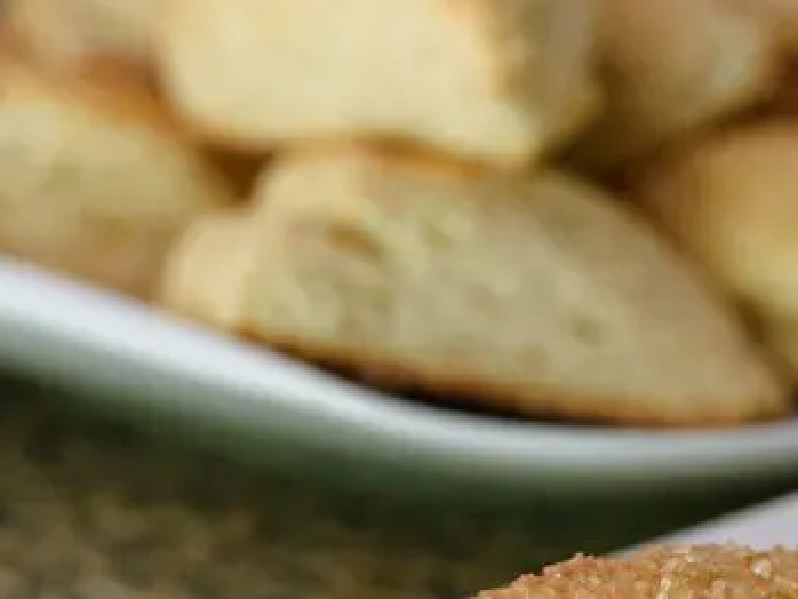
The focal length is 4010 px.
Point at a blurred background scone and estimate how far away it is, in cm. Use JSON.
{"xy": [474, 289], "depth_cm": 58.0}
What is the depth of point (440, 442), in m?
0.56
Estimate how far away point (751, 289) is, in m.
0.61
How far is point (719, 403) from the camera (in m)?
0.58
